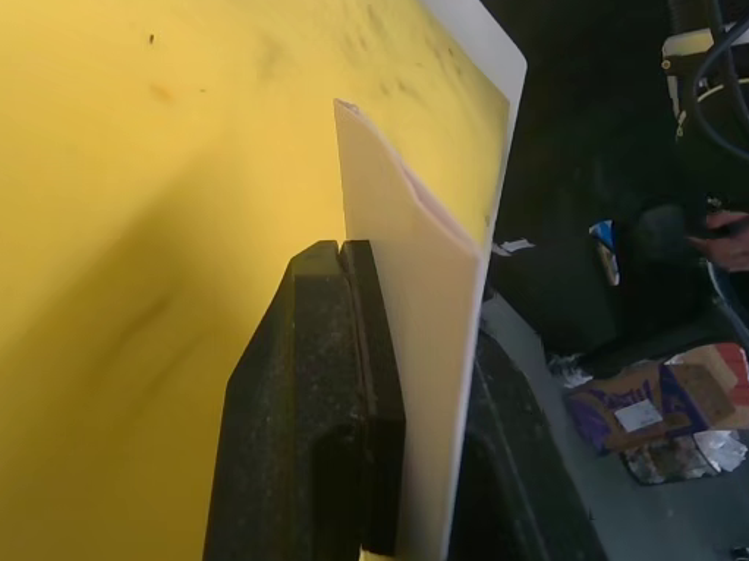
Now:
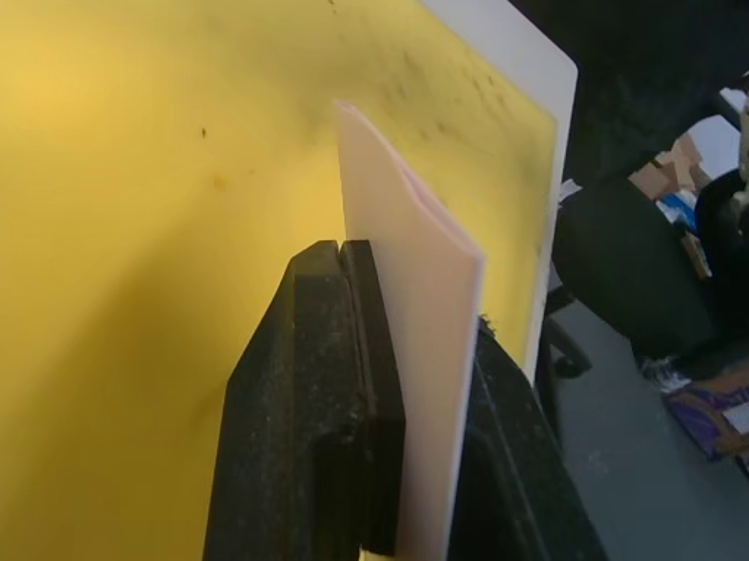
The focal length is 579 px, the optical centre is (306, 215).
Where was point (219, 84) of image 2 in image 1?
out of view
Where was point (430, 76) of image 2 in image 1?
[393, 36]
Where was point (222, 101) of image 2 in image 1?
[178, 13]
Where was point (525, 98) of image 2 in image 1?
[481, 77]
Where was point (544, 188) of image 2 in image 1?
[494, 163]
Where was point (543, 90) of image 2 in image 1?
[496, 74]
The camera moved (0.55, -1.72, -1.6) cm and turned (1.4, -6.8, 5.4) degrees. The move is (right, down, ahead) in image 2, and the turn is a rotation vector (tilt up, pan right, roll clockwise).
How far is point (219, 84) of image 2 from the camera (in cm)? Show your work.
In image 1: out of view, so can't triangulate
Depth: about 21.6 cm
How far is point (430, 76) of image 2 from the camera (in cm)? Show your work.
In image 1: (393, 36)
Lens distortion: small
Corrected for the turn = (393, 36) rotated by (-1.4, 6.8, -5.4) degrees = (447, 37)
Disparity in y = 37 - 76 = -39 px
Pixels from centre = 37 - 215 = -178 px
Depth = (focal length * move down - pixels from centre * move ahead) / disparity = (579 * (-1.72) - (-178) * (-1.6)) / (-39) = (-995.88 - 284.8) / (-39) = -1280.68 / (-39) = 32.8 cm
